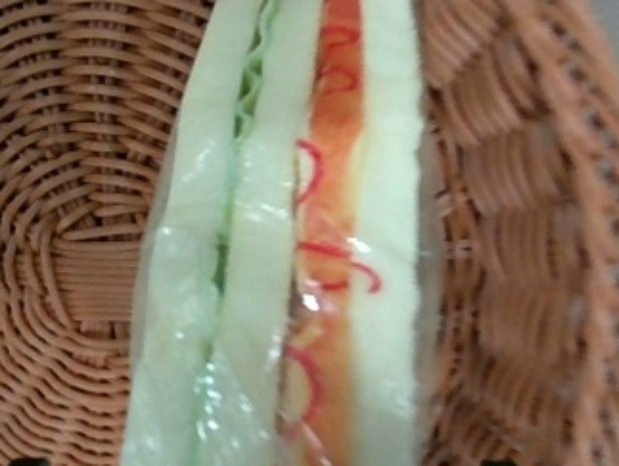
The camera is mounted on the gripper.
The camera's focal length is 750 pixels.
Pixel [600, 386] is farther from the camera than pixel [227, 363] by 3.7 centimetres.
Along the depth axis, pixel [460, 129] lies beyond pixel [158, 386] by 6.2 centimetres.
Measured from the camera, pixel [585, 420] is 17.3 centimetres away.
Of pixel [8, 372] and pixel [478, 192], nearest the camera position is pixel [478, 192].
